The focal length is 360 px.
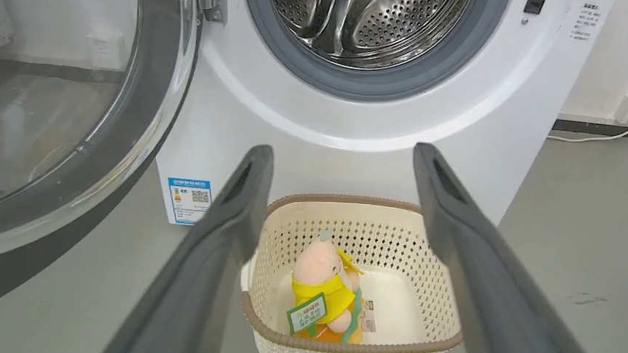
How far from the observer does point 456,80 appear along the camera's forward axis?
486mm

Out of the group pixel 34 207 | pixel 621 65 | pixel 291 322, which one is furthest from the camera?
pixel 621 65

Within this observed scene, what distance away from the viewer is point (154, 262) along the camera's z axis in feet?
2.169

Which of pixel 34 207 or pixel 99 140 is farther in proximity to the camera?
pixel 99 140

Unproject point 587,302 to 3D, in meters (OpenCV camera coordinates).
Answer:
(0.512, 0.242, 0.642)

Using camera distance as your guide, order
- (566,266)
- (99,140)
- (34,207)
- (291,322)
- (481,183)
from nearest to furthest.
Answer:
(34,207)
(99,140)
(291,322)
(481,183)
(566,266)

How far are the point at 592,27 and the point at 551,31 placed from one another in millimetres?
49

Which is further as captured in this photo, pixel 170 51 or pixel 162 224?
pixel 162 224

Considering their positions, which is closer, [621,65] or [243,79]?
[243,79]

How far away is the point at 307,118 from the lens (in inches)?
21.27

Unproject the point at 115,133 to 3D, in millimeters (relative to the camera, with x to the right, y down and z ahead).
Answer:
(-169, -38, 318)

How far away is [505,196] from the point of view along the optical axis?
0.602m

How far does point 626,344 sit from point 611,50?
2.714 feet

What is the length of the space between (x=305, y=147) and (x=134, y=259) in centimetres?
36.3

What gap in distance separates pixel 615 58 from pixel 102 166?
1.301m

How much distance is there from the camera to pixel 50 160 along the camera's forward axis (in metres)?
0.304

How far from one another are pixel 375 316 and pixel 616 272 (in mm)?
535

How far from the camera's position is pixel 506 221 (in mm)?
790

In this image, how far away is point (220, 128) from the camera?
54.2 centimetres

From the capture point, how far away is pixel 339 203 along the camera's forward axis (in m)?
0.592

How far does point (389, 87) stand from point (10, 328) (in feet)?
2.130

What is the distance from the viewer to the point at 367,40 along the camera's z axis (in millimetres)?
804

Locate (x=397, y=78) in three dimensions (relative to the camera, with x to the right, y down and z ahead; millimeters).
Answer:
(119, -142, 499)
